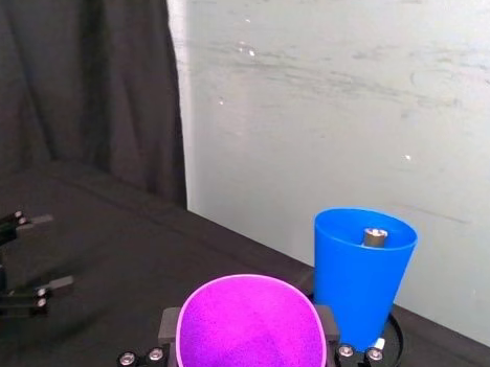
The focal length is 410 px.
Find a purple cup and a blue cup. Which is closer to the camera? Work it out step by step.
Purple cup: at (250, 334), depth ≈ 16.7 cm
Blue cup: at (357, 276), depth ≈ 24.2 cm
Comparison: 16.7 < 24.2
Closer: purple cup
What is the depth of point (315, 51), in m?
0.702
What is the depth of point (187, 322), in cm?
15.4
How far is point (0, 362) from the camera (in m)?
0.402
